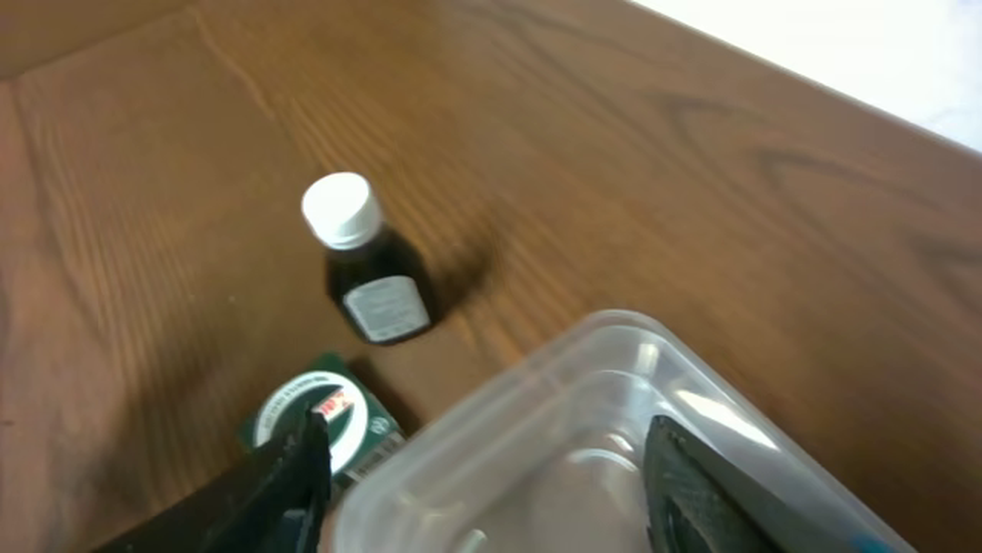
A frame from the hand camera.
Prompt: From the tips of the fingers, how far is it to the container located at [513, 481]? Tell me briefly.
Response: Distance from the fingertips to the container located at [513, 481]: 6.6in.

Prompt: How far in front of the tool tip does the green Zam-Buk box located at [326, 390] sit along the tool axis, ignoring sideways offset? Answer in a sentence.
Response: Measured along the approach axis, the fingertips are short of the green Zam-Buk box by 5.4in.

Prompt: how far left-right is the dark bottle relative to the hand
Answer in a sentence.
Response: Measured left/right from the fingertips, the dark bottle sits 2.1in left.

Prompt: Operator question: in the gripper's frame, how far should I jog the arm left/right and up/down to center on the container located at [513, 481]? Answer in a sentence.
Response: The in-plane displacement from the gripper axis to the container located at [513, 481] amounts to 0.5in right and 5.0in down.

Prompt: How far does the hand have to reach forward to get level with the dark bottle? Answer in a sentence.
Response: The remaining forward travel before the fingers are even with the dark bottle is 5.9in.

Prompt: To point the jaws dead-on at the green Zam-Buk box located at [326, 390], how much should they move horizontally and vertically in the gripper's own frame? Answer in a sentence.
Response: The in-plane displacement from the gripper axis to the green Zam-Buk box located at [326, 390] amounts to 3.3in left and 3.6in down.

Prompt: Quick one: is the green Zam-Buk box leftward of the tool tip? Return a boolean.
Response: True

